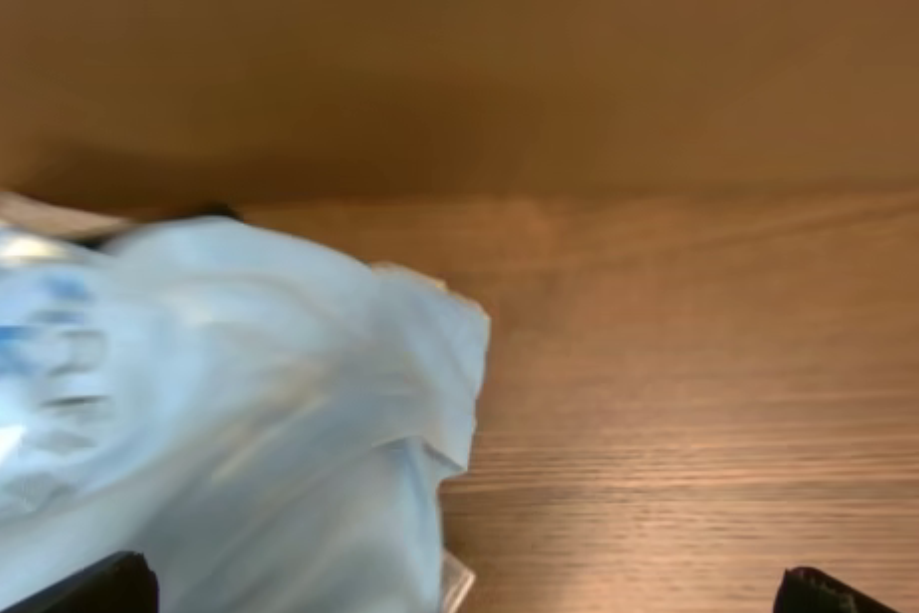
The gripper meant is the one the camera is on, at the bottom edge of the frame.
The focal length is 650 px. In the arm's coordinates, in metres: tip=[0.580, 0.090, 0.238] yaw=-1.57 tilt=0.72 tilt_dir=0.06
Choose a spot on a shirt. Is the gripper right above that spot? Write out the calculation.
Shirt: at (168, 480)
Where the gripper would land: (489, 550)
Gap right in the image ≈ -0.083 m
Gap up in the image ≈ 0.021 m
Image right, in the arm's axes = (cos(yaw), sin(yaw)) = (cos(-1.57), sin(-1.57)) = (0.001, -1.000)
Image up, in the arm's axes = (-sin(yaw), cos(yaw)) = (1.000, 0.001)
Move = gap right × image right + gap up × image up = -0.083 × (0.001, -1.000) + 0.021 × (1.000, 0.001) = (0.021, 0.083) m
New position = tip + move = (0.580, 0.090) + (0.021, 0.083) = (0.601, 0.173) m
Length of the move = √(0.021² + 0.083²) = 0.086 m
Lined up (within 0.02 m)? 0.086 ≥ 0.02, so no
